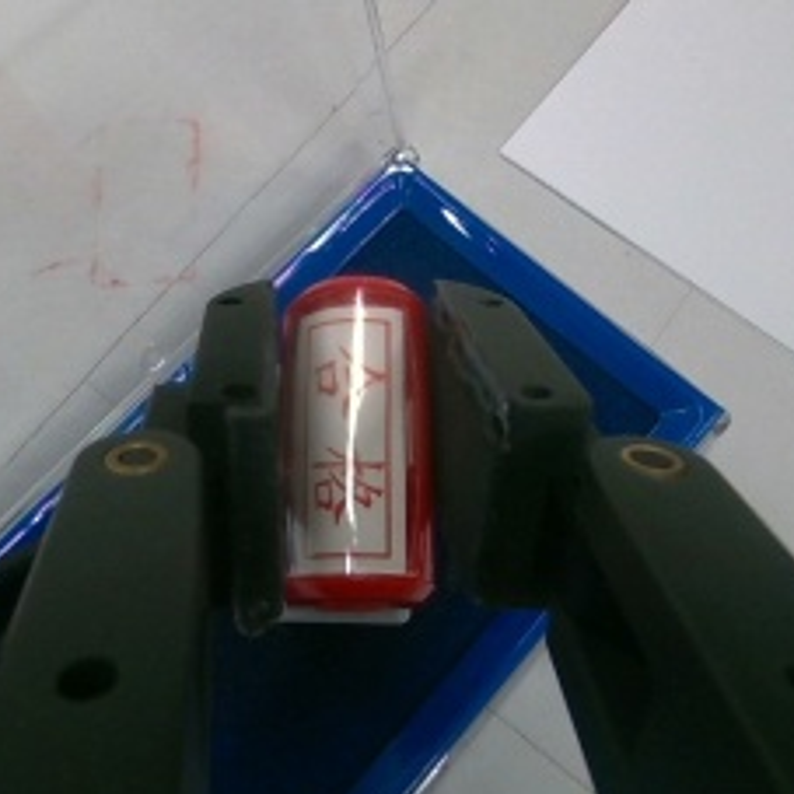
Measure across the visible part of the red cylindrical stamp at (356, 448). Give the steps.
Actual size ≈ 4.8 cm
Edge pixels: (353, 277), (359, 620)
Size in the image = √((359 − 353)² + (620 − 277)²) = 343 px
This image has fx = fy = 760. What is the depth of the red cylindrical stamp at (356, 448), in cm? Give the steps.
Distance from the camera = focal length × actual size / size in the image = 760 × 4.8 / 343 = 10.6 cm
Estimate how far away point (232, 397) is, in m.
0.09
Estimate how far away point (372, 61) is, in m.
0.19
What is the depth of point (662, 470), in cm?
7.8
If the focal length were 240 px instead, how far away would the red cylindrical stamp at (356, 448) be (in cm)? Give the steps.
Distance from the camera = focal length × actual size / size in the image = 240 × 4.8 / 343 = 3.4 cm
